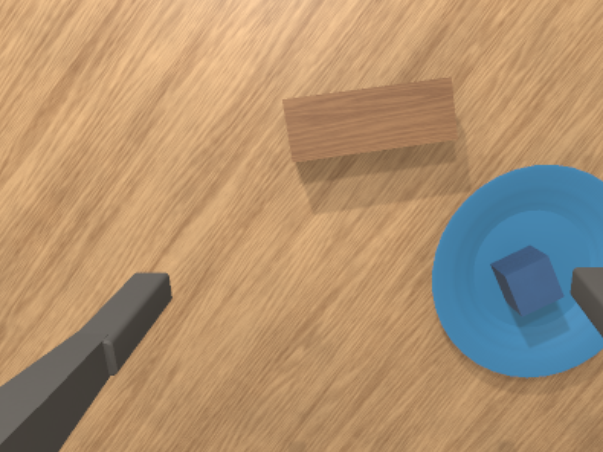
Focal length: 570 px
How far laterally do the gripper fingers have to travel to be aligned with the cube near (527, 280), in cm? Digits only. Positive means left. -12.4
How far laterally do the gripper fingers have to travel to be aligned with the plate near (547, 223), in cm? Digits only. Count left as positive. -15.0
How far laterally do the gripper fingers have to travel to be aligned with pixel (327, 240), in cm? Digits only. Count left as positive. 3.7
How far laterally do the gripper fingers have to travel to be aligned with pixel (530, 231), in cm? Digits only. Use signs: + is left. -13.5
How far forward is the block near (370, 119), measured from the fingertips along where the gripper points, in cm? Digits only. 27.8
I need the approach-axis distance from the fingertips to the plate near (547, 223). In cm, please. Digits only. 32.0
